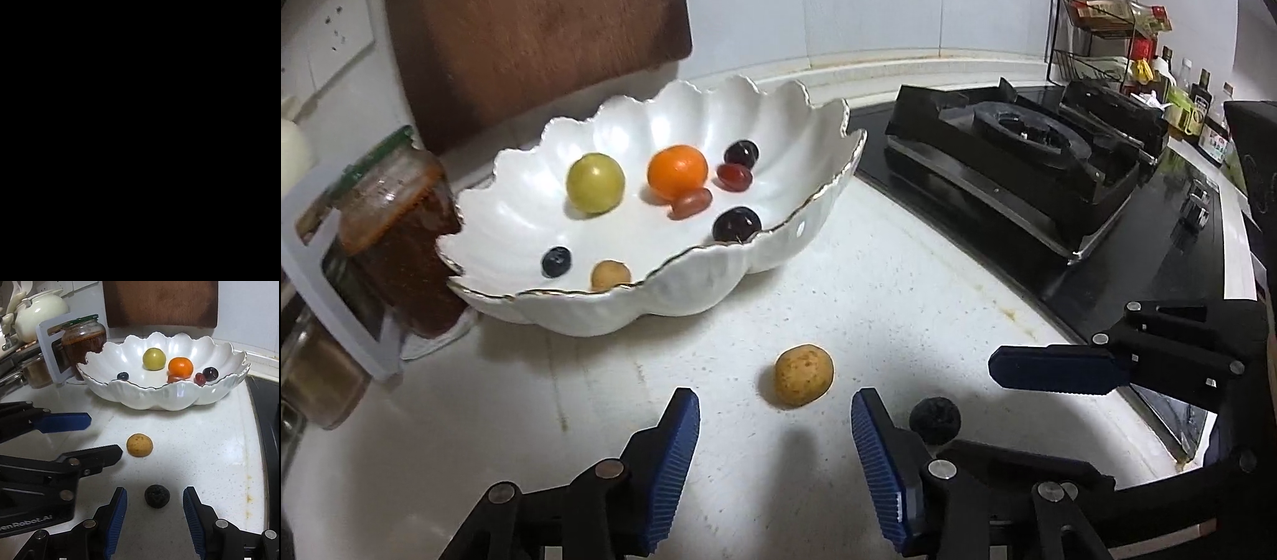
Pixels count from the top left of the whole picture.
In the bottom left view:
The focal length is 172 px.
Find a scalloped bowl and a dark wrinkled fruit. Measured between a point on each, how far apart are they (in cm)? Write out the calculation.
Scalloped bowl: pixel (166, 398), depth ≈ 18.2 cm
Dark wrinkled fruit: pixel (157, 496), depth ≈ 14.2 cm
Gap in the image plane ≈ 9.4 cm
Depth gap = 18.2 − 14.2 = 4.0 cm
Straight-line distance = √(gap in the image plane² + depth gap²) = √(9.4² + 4.0²) = 10.2 cm
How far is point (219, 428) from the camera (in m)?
0.21
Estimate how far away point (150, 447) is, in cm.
17.9
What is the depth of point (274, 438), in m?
0.19
